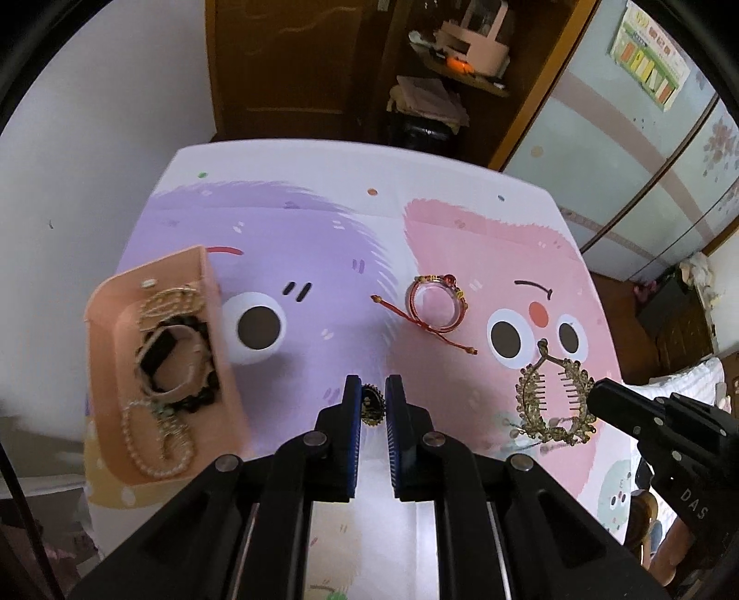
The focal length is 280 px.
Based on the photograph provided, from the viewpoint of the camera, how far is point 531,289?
316mm

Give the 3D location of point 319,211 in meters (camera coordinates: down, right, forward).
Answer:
(-0.114, -0.054, 0.302)

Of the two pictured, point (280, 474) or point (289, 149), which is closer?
point (280, 474)

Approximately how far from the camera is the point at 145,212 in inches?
10.36

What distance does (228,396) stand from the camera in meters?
0.172

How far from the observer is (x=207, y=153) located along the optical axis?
0.320 metres

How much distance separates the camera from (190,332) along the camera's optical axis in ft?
0.661

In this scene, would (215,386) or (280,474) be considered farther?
(215,386)

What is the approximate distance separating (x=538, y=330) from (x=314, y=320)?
252mm

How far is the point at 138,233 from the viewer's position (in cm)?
25.0

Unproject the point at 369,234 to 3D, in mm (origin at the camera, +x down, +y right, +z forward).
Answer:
(-86, 3, 301)

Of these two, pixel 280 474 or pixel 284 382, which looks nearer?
pixel 280 474

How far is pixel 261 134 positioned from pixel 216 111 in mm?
312

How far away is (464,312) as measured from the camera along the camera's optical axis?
0.279 m

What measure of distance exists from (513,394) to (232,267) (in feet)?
1.009

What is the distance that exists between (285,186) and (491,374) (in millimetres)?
312

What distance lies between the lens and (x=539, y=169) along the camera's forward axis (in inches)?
31.90

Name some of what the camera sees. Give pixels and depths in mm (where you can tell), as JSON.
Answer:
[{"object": "cluttered shelf", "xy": [443, 93], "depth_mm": 929}, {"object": "hair clip", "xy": [554, 402], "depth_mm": 257}, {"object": "pink tray", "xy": [223, 408]}, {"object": "cartoon mat", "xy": [323, 240], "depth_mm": 286}, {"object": "wardrobe", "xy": [646, 153]}, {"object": "red string bracelet", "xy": [436, 305]}]
